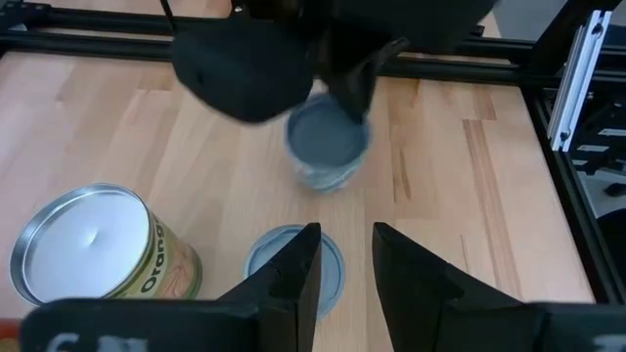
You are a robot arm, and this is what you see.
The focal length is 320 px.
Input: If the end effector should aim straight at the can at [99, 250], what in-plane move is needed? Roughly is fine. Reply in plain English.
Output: In the wrist camera view, aligning the jaws with the can at [99, 250] takes a move of 128 mm to the left and 39 mm down.
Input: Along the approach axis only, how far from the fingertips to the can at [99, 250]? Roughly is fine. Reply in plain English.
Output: In the pointing direction, the distance still to close between the jaws and the can at [99, 250] is 50 mm.
